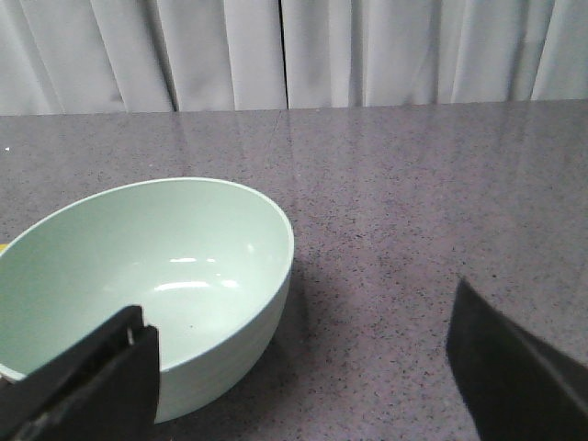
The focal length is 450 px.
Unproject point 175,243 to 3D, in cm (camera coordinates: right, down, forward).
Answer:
(-9.9, 2.9, 39.1)

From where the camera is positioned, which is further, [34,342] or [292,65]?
[292,65]

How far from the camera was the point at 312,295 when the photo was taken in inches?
15.35

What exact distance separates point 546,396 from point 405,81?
700 millimetres

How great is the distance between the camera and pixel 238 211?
1.203 feet

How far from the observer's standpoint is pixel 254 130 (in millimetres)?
695

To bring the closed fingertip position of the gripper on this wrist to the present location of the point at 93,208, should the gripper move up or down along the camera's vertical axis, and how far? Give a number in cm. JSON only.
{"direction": "up", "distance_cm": 3.3}

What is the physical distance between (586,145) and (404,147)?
0.741 feet

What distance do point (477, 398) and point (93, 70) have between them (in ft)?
2.62

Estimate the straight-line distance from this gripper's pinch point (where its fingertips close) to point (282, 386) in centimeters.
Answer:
22.1

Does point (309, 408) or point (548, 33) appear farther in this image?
point (548, 33)

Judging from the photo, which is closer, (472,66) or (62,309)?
(62,309)

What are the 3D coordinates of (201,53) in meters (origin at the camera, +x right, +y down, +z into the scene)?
(-0.144, -0.251, 0.730)

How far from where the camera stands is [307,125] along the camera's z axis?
699mm

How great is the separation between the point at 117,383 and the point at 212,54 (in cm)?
70.5

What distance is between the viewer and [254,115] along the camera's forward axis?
0.75 metres

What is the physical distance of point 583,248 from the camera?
417 mm

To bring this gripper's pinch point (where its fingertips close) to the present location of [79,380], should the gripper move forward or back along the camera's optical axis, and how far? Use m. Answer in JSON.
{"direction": "back", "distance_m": 0.035}

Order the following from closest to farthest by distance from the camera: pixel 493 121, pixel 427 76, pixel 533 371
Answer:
pixel 533 371 < pixel 493 121 < pixel 427 76

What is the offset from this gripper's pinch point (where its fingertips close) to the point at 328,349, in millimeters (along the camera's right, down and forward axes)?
(25, 73, 225)

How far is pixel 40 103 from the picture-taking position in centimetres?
80.2

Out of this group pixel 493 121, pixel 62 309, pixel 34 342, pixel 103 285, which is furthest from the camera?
pixel 493 121

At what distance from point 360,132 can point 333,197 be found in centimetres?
18.3

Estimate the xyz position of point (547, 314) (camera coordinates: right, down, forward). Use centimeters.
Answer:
(19.9, 8.2, 35.6)

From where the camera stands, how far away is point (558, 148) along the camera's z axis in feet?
1.92

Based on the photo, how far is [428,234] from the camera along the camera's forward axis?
1.477 ft

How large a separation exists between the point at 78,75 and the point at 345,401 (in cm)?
69.8
